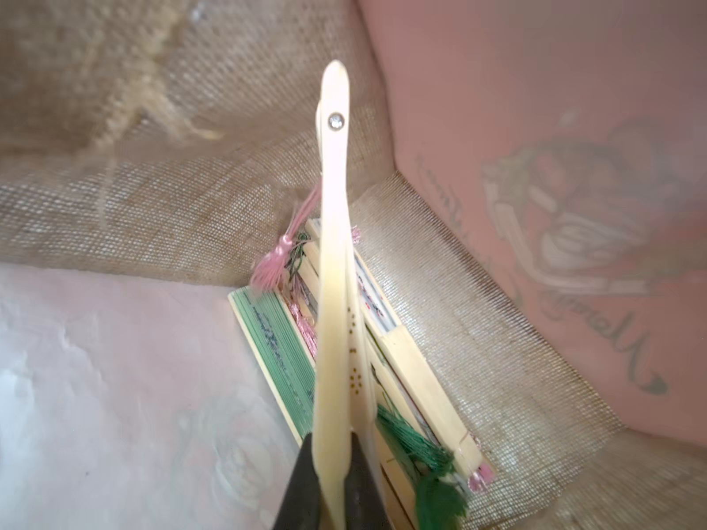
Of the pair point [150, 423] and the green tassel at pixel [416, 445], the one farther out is the green tassel at pixel [416, 445].
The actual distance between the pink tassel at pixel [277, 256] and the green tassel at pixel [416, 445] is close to 177 mm.
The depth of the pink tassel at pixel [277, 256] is 251 mm.
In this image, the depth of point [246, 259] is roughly 239 mm.
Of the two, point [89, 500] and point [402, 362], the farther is point [402, 362].
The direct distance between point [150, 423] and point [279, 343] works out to 99 mm.
